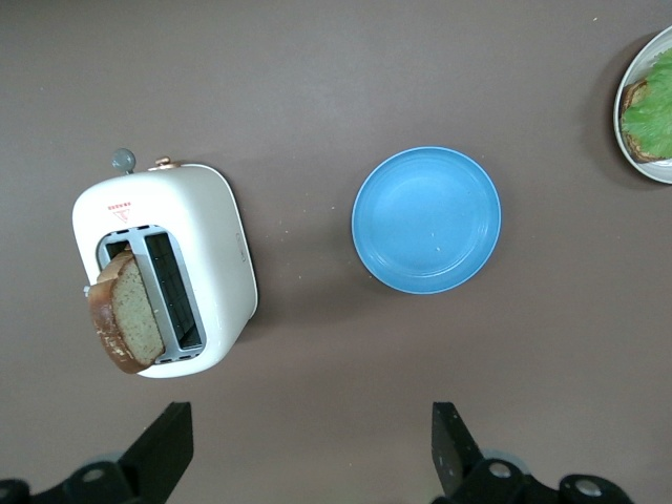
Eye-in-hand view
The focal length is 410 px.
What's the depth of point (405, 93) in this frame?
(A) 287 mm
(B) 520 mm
B
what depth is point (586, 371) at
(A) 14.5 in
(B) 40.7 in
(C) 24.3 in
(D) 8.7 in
C
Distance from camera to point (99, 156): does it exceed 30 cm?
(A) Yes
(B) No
A
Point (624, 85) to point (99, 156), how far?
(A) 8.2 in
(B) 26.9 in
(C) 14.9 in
B
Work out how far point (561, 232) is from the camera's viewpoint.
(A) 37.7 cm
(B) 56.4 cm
B
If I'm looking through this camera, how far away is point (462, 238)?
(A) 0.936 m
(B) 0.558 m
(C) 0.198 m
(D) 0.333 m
B
